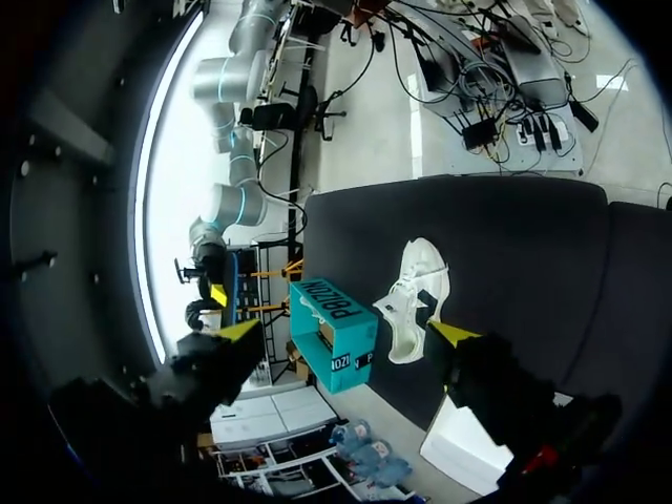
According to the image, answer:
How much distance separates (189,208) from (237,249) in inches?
39.01

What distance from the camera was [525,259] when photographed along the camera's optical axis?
0.290 m

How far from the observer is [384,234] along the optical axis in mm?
627

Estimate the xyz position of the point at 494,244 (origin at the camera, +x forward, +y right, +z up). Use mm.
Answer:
(348, 291, 5)

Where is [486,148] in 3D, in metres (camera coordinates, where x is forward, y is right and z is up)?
(0.855, 0.733, 0.494)

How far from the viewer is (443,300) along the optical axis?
1.452 ft

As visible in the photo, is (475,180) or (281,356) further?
(281,356)

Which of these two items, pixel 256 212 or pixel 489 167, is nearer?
pixel 256 212

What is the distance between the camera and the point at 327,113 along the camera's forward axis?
2.236 metres

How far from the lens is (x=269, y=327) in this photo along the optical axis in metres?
3.423

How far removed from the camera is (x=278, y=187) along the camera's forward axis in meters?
3.277

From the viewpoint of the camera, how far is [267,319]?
322.8cm

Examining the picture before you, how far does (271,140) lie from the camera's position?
307.0 centimetres

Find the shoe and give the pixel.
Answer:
(415, 298)

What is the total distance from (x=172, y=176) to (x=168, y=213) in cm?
53.7

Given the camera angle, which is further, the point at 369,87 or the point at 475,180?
the point at 369,87

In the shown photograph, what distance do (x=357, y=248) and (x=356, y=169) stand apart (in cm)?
153.4

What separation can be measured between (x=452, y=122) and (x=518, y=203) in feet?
3.085
